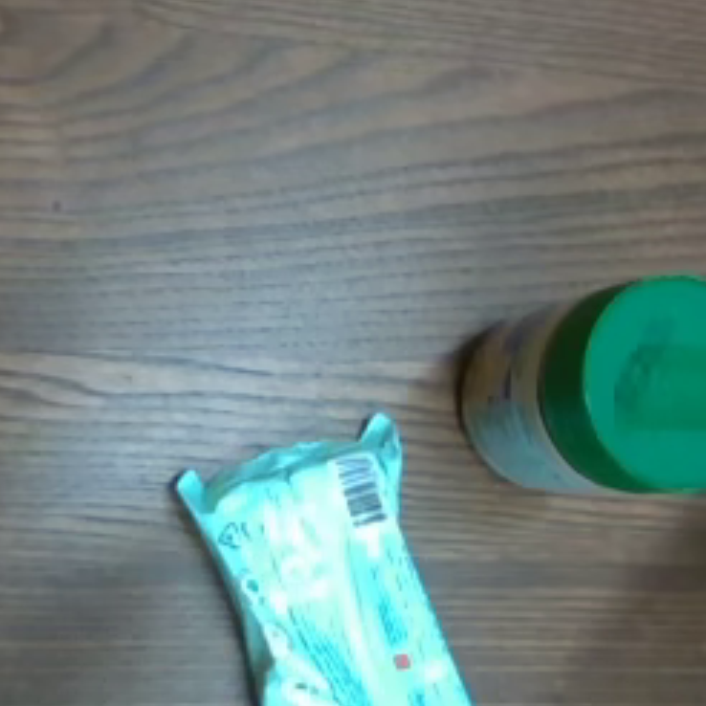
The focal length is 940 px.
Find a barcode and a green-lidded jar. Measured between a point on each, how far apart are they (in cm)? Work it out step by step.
Barcode: at (354, 466), depth ≈ 32.0 cm
Green-lidded jar: at (615, 388), depth ≈ 26.9 cm
Difference across the image ≈ 7.3 cm
Depth difference = 32.0 − 26.9 = 5.1 cm
Straight-line distance = √(difference across the image² + depth difference²) = √(7.3² + 5.1²) = 8.9 cm
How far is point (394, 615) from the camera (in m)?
0.315
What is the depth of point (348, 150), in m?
0.350
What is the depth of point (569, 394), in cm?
27.0
